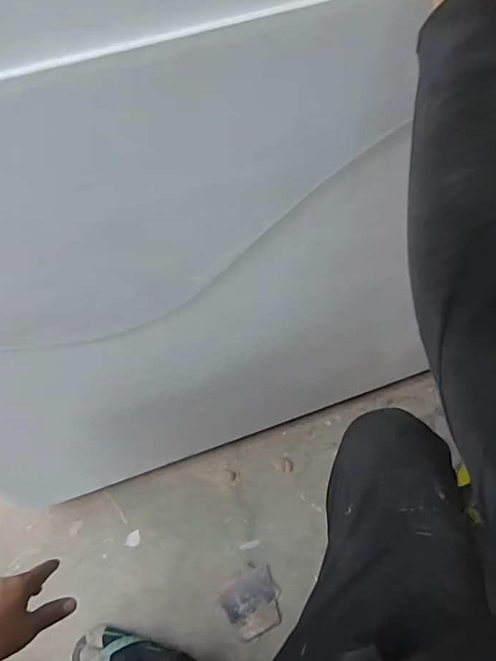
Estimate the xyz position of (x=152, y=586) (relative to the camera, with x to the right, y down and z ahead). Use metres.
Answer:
(-0.181, 0.486, 0.809)

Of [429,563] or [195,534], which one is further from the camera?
[195,534]

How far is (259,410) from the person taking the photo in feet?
2.864

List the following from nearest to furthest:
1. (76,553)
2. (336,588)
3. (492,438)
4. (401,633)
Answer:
(492,438), (401,633), (336,588), (76,553)

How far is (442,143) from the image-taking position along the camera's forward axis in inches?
12.45

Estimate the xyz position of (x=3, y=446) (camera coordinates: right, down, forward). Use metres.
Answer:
(-0.403, 0.191, 0.719)

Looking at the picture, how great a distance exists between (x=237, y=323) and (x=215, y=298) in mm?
87

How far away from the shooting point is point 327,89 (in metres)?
0.445

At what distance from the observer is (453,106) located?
30.9 cm

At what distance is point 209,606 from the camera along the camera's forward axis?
787 millimetres

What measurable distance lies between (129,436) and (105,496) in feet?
0.599

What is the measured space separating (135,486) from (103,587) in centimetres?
19.4

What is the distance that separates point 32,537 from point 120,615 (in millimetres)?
253

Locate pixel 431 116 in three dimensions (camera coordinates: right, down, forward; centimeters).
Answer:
(13.1, -15.2, 32.7)

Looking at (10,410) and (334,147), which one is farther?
(10,410)

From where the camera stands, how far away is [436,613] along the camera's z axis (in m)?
0.410

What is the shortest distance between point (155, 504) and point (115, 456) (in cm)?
14.7

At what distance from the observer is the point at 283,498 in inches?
35.03

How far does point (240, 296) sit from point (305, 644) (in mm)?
424

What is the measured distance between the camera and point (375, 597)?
434 mm

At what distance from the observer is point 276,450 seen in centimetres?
93.6

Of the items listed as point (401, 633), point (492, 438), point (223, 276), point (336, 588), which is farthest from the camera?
point (223, 276)
